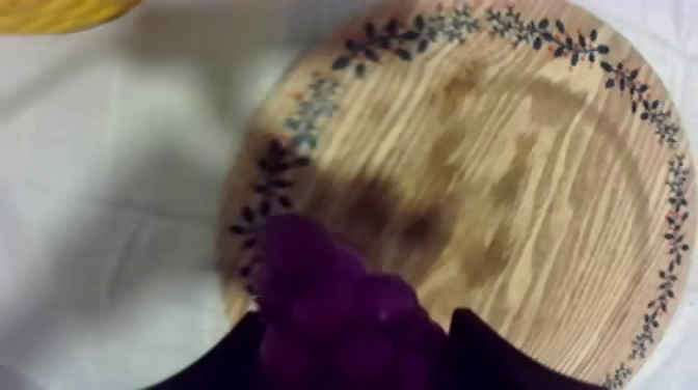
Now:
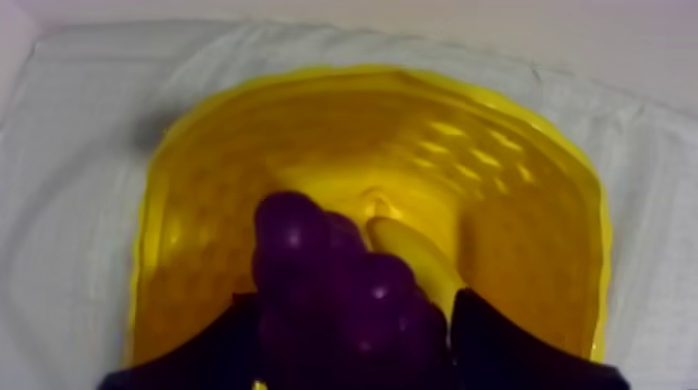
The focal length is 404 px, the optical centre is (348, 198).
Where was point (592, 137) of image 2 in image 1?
out of view
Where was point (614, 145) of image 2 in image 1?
out of view
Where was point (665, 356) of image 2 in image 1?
out of view
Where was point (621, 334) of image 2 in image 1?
out of view
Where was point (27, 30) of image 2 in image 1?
out of view
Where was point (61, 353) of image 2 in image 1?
out of view
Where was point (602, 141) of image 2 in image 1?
out of view
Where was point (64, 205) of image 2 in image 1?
out of view
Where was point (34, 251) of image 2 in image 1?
out of view
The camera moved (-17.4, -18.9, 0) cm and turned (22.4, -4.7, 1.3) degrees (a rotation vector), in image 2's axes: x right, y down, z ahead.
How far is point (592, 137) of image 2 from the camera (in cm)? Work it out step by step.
In image 1: out of view, so can't triangulate
Depth by eye ≈ 28.2 cm
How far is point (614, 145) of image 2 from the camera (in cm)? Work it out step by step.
In image 1: out of view, so can't triangulate
Depth by eye ≈ 28.1 cm
